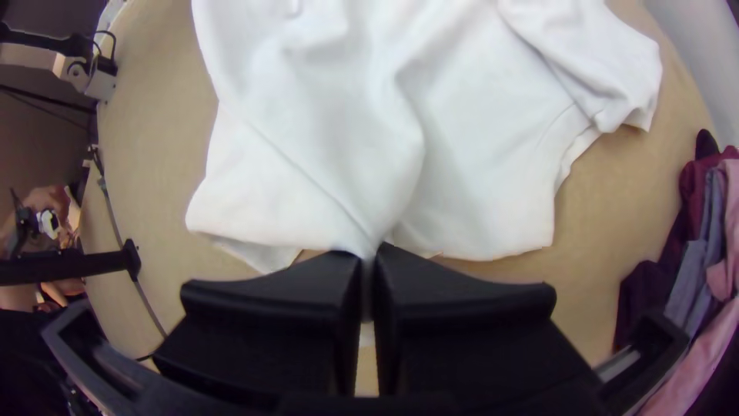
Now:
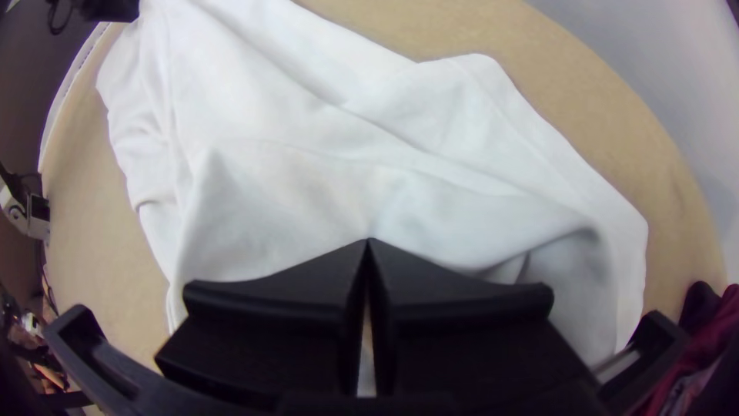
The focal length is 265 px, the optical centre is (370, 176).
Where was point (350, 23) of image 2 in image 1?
out of view
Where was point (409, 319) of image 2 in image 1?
on the gripper
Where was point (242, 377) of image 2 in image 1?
on the gripper
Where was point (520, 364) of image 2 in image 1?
on the gripper
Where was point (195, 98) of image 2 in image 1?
out of view
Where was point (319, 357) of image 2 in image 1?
on the gripper
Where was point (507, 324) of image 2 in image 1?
on the gripper
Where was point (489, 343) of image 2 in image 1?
on the gripper
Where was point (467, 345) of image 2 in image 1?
on the gripper
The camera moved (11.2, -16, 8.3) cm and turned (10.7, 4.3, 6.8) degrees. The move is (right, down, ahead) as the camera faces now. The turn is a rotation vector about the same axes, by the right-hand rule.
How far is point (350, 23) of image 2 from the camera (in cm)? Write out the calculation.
Same point in image 1: out of view, so can't triangulate
Estimated depth ~ 15.4 cm
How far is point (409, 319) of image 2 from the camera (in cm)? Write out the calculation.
Same point in image 1: it moves with the camera, so can't triangulate
Estimated depth ~ 3.7 cm
